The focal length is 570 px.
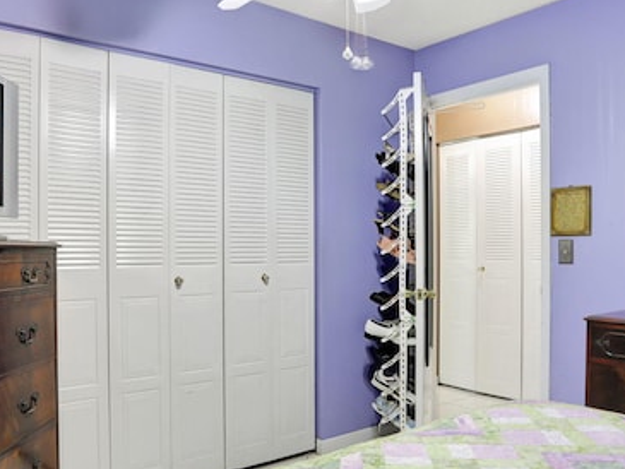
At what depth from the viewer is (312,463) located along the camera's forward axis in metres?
1.33

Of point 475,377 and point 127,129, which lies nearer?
point 127,129

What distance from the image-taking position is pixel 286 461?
10.8 ft

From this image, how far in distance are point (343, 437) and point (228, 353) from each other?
1.01 metres

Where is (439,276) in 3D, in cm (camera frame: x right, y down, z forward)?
(109, 37, 507)

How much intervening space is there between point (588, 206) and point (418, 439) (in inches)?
83.5

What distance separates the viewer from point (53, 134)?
247 cm

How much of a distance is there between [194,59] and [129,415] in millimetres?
1801

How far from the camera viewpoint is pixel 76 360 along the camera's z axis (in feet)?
8.13

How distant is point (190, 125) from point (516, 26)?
1997mm

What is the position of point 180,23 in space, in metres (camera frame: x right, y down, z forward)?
(-0.67, -1.06, 2.85)

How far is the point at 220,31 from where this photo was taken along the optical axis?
299 cm

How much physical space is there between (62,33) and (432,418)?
2.98 meters

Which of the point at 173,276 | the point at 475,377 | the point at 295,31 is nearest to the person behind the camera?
the point at 173,276

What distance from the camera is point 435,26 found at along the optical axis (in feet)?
11.8

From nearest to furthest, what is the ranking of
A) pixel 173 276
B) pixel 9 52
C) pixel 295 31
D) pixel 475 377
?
pixel 9 52, pixel 173 276, pixel 295 31, pixel 475 377

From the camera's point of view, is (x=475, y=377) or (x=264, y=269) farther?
(x=475, y=377)

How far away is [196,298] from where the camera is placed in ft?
9.52

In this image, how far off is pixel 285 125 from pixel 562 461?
241 centimetres

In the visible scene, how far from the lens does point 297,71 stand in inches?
132

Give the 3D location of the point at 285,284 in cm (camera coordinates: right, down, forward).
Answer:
(-17, 30, 329)

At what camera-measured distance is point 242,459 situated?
10.0ft

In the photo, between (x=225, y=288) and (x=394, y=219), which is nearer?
(x=225, y=288)
